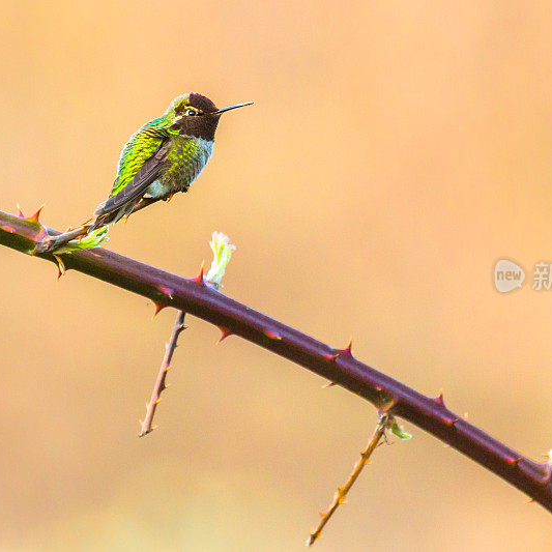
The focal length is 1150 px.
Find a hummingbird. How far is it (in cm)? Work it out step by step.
Position in the image: (152, 167)
Edges: (36, 252), (252, 103)
Size in the image = √((252 - 36)² + (252 - 103)²) = 262 px
Real size ≈ 10.2 cm
Distance from the camera = focal length × real size / size in the image = 1150 × 10.2 / 262 = 44.8 cm
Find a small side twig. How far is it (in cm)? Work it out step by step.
Position in the image: (352, 476)
Edges: (309, 545), (390, 415)
Size in the image = √((390 - 309)² + (545 - 415)²) = 153 px
Real size ≈ 5.3 cm
Distance from the camera = focal length × real size / size in the image = 1150 × 5.3 / 153 = 39.8 cm
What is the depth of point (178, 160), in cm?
44.3
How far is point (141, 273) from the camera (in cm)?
40.3
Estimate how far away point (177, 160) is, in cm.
44.3
